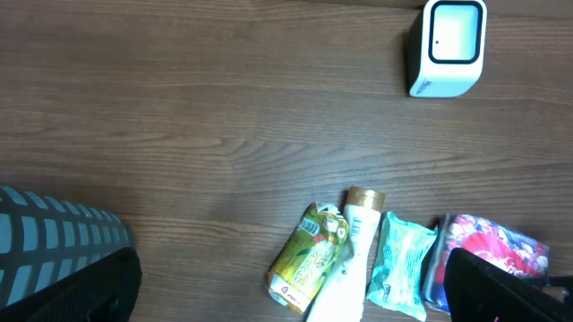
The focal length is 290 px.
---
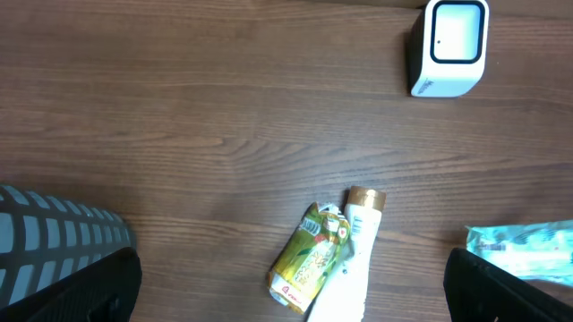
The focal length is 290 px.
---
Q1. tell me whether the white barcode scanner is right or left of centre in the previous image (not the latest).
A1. right

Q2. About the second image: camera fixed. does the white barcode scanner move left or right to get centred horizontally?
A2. left

